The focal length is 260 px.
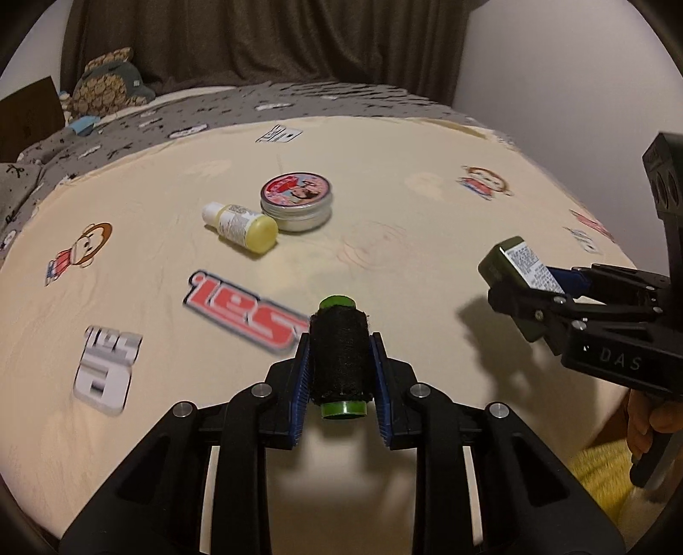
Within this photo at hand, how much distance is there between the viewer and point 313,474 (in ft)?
0.351

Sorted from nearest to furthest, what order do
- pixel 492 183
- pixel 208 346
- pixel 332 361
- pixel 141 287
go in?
pixel 332 361 → pixel 208 346 → pixel 141 287 → pixel 492 183

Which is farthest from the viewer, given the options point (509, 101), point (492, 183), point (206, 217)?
point (509, 101)

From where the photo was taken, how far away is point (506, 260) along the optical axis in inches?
5.12

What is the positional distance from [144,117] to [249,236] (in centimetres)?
95.9

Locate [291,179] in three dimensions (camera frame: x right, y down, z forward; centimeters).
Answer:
(-4.9, -9.6, 24.2)

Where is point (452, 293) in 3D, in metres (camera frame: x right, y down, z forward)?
(0.087, 0.013, 0.196)

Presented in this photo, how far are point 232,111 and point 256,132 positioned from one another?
8.86 inches

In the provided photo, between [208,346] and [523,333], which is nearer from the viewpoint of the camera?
[523,333]

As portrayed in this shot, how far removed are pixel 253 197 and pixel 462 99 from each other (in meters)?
1.883

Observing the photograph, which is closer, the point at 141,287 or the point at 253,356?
the point at 253,356

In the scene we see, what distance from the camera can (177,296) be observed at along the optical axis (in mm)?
170

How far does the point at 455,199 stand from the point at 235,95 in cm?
81.2

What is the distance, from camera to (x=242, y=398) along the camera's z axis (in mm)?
71

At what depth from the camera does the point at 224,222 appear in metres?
0.200

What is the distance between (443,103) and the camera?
1429mm

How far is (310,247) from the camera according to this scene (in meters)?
0.216

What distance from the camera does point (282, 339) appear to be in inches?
6.26

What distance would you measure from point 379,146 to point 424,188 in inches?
5.44

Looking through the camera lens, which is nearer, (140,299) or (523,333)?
(523,333)

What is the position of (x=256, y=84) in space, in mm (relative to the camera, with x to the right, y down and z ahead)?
(-431, -982, 1027)

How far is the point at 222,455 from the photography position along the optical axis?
0.160ft

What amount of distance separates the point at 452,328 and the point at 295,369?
12.8 cm
